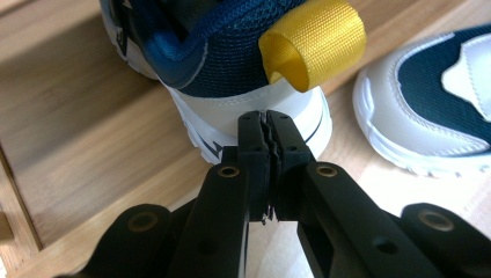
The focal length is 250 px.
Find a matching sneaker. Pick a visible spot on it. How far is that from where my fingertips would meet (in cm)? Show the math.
Where the fingertips would meet: at (256, 128), depth ≈ 10.8 cm
Matching sneaker: at (422, 96), depth ≈ 13.0 cm
Ahead = object depth - fingertip depth = 13.0 - 10.8 = 2.2 cm
Right of the fingertips ≈ 8.7 cm
Down from the fingertips ≈ -1.8 cm
Distance = sqrt(ahead^2 + right^2 + down^2) = sqrt(2.2^2 + 8.7^2 + (-1.8)^2) = 9.2 cm
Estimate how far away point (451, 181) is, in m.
0.165
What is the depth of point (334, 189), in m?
0.068
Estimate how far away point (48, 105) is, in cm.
18.3
